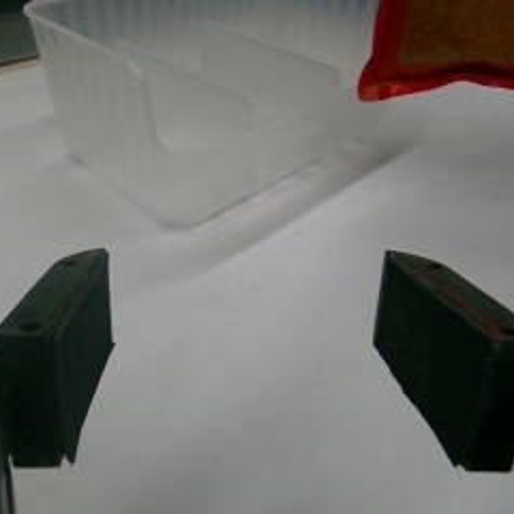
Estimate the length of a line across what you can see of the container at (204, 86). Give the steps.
Actual size ~ 22.5 cm
Opposite edges: (58, 112), (380, 112)
Size in the image = 380 - 58 = 322 px
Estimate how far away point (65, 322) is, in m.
0.073
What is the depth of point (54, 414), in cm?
7.0
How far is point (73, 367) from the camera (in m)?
0.076
